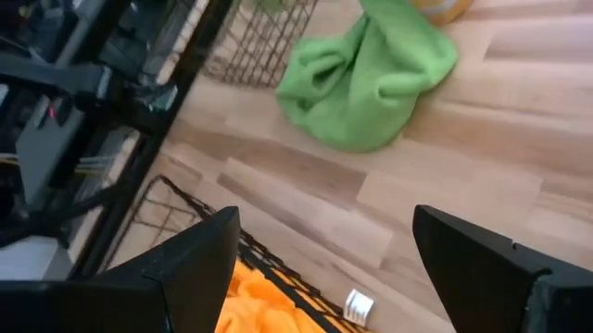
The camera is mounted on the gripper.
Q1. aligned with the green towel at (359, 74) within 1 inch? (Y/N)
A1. N

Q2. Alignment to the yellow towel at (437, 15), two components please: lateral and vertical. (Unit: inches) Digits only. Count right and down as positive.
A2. 5.1, -3.7

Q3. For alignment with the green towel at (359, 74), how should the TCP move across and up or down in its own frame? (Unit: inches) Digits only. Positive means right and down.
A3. 1.9, -1.5

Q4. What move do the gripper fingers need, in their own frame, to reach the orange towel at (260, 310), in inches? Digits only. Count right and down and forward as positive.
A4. -1.8, 6.3, 4.5

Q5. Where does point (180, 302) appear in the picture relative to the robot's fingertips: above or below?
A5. below

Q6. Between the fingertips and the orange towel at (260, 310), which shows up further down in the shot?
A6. the orange towel at (260, 310)

